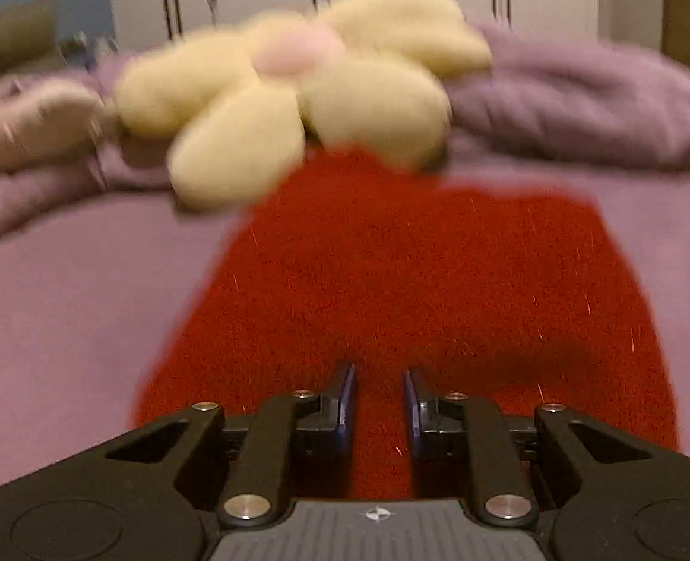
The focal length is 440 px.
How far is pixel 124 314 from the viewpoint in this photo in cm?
33.4

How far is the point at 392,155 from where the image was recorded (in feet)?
1.50

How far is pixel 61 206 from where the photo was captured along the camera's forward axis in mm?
572

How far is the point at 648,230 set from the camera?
32.9 cm

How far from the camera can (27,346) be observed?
0.31 m

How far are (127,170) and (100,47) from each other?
1919 millimetres

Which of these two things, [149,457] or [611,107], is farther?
[611,107]

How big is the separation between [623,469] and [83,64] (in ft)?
8.15

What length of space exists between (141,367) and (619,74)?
59.2 centimetres

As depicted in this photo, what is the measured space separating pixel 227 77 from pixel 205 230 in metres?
0.24

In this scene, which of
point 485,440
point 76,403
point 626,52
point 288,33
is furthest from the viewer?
point 288,33

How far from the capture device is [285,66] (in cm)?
55.4

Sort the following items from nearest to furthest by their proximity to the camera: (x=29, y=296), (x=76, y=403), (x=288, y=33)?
1. (x=76, y=403)
2. (x=29, y=296)
3. (x=288, y=33)

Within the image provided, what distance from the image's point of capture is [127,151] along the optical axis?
0.55 metres

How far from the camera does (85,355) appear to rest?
0.964 ft

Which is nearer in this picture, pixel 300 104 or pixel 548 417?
pixel 548 417

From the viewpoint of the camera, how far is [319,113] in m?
0.49

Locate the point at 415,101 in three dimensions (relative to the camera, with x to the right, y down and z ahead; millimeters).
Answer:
(72, -187, 435)

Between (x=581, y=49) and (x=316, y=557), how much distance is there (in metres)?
0.65

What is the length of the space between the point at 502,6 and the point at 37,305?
6.425 ft

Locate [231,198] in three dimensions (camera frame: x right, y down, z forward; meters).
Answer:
(-0.124, -0.088, 0.467)

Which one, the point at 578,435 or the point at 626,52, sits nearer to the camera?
the point at 578,435

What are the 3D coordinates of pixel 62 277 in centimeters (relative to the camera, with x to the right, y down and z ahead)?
(-30.1, -0.2, 40.3)
